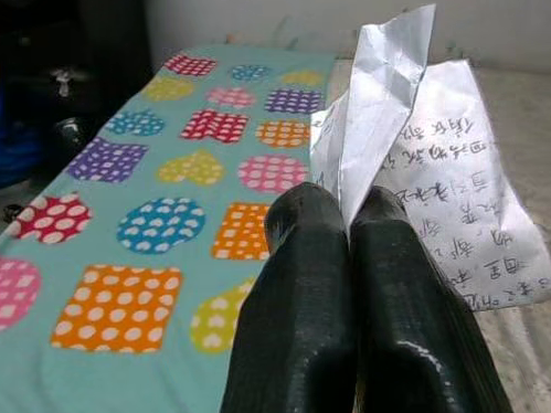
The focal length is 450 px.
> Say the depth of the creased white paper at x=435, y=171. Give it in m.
0.112 m, roughly.
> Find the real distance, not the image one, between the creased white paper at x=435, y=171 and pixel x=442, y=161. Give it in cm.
~0.3 cm
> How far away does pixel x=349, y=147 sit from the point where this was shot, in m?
Estimated at 0.093 m.
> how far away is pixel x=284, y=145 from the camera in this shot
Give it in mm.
Its depth is about 907 mm.
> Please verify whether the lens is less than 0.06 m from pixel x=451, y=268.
no
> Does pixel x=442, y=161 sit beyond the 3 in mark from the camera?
yes
